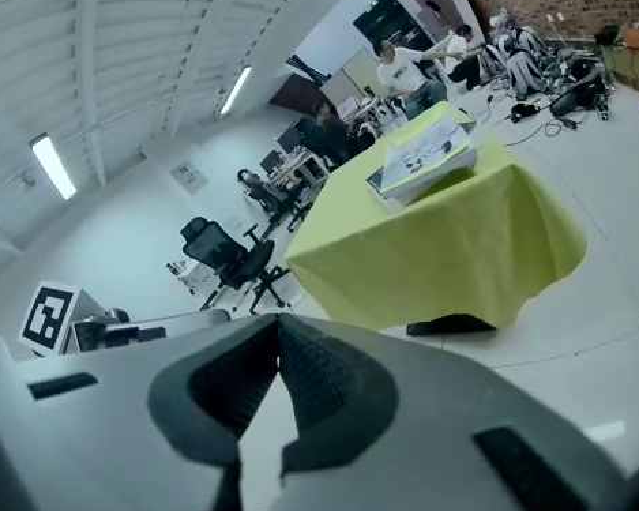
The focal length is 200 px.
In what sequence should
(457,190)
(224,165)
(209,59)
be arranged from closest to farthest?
(457,190), (209,59), (224,165)

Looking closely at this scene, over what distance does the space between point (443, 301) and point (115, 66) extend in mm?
3090

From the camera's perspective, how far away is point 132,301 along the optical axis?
2.311 metres

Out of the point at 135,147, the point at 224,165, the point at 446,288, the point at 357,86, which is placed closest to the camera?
the point at 446,288

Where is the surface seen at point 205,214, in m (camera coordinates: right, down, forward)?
(-1.995, -0.675, 3.184)

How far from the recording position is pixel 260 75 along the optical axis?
3295 millimetres

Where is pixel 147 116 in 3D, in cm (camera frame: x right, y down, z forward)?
(-261.7, -209.9, 201.1)

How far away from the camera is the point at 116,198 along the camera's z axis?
2.206 meters

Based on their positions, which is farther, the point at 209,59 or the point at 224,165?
the point at 224,165

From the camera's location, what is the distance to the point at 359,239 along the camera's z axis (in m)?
0.483

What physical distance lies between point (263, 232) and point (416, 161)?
375.2cm

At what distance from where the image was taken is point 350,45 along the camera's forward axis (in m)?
4.566

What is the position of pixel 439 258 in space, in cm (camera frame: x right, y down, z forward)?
(26.5, 1.3, 44.4)

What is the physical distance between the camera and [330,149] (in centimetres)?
220.2

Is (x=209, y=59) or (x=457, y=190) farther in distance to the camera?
(x=209, y=59)

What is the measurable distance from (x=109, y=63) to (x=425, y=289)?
2.975 metres

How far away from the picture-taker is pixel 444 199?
1.152 ft

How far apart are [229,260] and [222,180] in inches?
87.20

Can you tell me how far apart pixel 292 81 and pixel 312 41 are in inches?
67.86

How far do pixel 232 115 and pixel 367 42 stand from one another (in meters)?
5.180

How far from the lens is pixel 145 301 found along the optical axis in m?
2.429

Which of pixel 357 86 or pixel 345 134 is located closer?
pixel 345 134

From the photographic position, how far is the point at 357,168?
789mm
